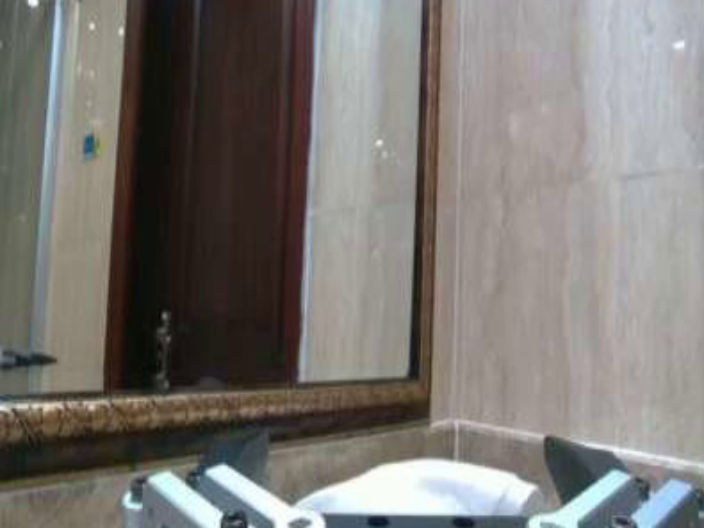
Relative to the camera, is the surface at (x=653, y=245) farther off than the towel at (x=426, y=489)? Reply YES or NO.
YES
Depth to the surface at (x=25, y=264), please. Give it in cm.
~200.9 cm
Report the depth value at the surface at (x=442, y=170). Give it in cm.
~95.7 cm
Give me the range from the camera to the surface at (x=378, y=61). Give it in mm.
~1136 mm
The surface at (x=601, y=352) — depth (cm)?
~81.1 cm
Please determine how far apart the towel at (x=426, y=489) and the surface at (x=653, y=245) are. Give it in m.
~0.435 m
